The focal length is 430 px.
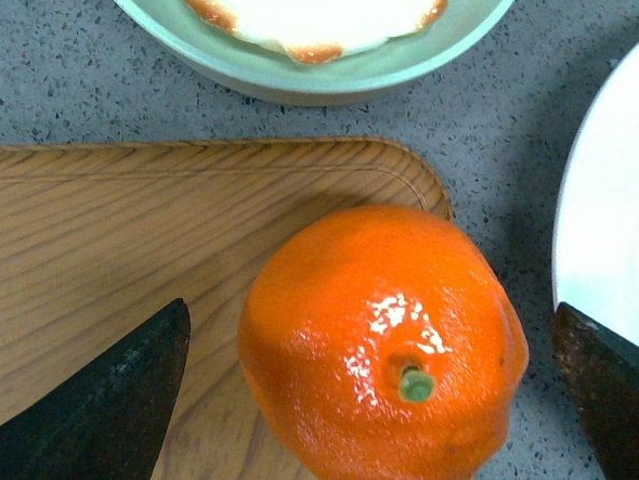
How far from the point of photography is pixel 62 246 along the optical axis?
139 mm

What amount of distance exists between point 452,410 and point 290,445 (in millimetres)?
37

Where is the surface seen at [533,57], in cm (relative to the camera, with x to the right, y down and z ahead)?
(9.0, -7.7, 18.0)

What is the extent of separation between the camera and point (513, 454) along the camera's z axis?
162 millimetres

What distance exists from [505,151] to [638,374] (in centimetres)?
11.6

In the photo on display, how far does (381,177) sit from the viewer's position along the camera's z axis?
0.501ft

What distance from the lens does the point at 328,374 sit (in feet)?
0.297

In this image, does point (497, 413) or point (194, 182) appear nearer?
point (497, 413)

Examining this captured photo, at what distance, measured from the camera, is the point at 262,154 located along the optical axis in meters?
0.150

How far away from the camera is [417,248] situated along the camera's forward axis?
98mm

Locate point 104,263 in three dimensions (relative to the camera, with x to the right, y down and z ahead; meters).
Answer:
(-0.069, 0.008, 0.140)

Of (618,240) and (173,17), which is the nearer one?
(173,17)

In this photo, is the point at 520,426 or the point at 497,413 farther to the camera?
the point at 520,426

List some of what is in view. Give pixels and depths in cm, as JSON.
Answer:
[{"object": "ungripped orange", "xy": [381, 346], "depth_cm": 9.0}]

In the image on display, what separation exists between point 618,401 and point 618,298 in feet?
0.269

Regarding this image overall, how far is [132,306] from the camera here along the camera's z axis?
14.0 centimetres

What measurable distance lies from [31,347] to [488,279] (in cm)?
13.6

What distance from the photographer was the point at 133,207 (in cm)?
14.3
